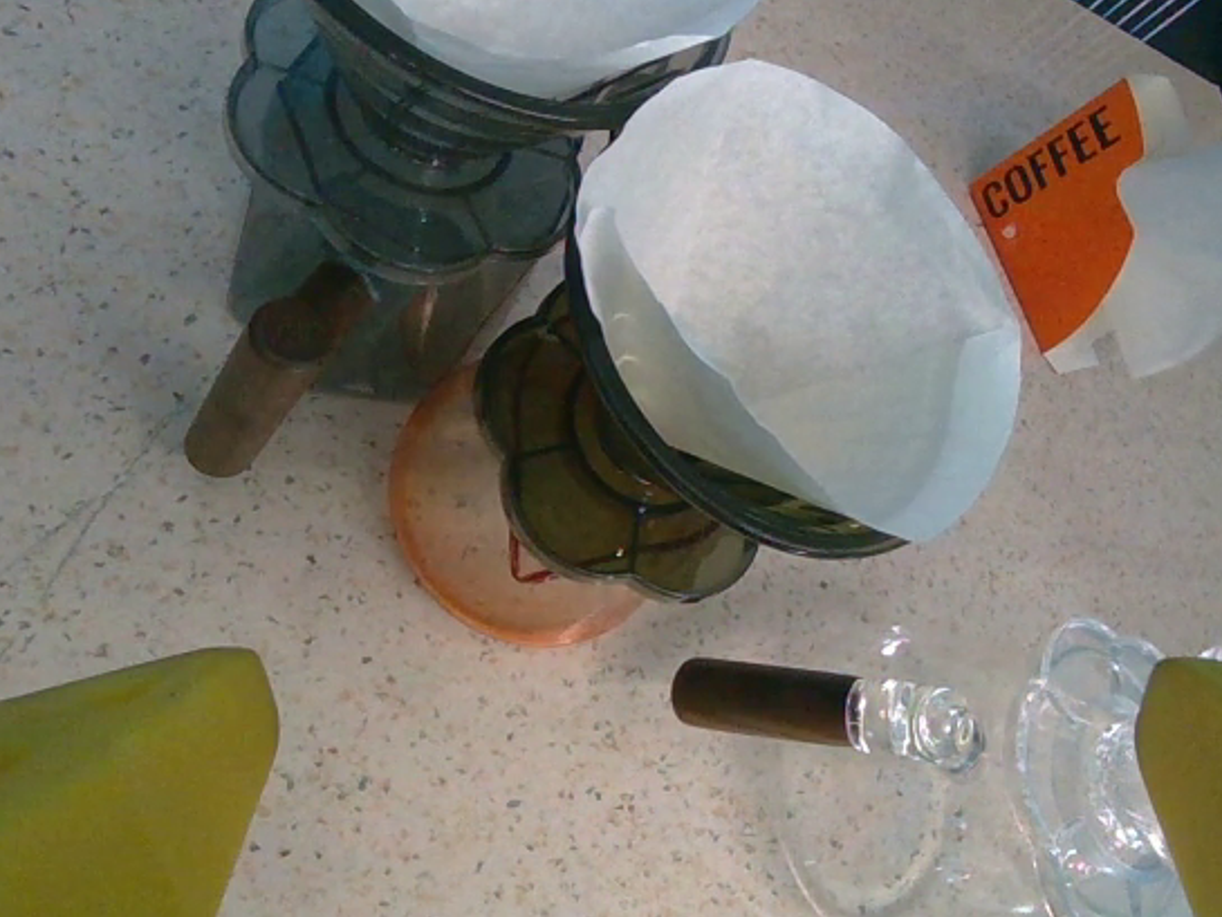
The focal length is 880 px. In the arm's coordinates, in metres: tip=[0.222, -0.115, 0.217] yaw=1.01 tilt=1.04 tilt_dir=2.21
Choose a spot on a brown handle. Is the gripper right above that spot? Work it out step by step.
Brown handle: at (770, 700)
Where the gripper would land: (323, 767)
Offset right in the image ≈ 0.111 m
Offset up in the image ≈ 0.020 m
Image right, in the arm's axes = (cos(yaw), sin(yaw)) = (cos(1.01), sin(1.01)) = (0.532, 0.847)
Image up, in the arm's axes = (-sin(yaw), cos(yaw)) = (-0.847, 0.532)
Move = offset right × image right + offset up × image up = 0.111 × (0.532, 0.847) + 0.020 × (-0.847, 0.532) = (0.042, 0.105) m
New position = tip + move = (0.222, -0.115) + (0.042, 0.105) = (0.264, -0.010) m
Distance to move = √(0.042² + 0.105²) = 0.113 m
Lined up (within 0.02 m)? 0.113 ≥ 0.02, so no
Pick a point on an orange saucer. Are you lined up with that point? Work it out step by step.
Orange saucer: at (478, 519)
Where the gripper would land: (323, 767)
Offset right in the image ≈ 0.034 m
Offset up in the image ≈ 0.078 m
Image right, in the arm's axes = (cos(yaw), sin(yaw)) = (cos(1.01), sin(1.01)) = (0.532, 0.847)
Image up, in the arm's axes = (-sin(yaw), cos(yaw)) = (-0.847, 0.532)
Move = offset right × image right + offset up × image up = 0.034 × (0.532, 0.847) + 0.078 × (-0.847, 0.532) = (-0.048, 0.070) m
New position = tip + move = (0.222, -0.115) + (-0.048, 0.070) = (0.174, -0.045) m
Distance to move = √((-0.048)² + 0.070²) = 0.085 m
Lined up (within 0.02 m)? 0.085 ≥ 0.02, so no
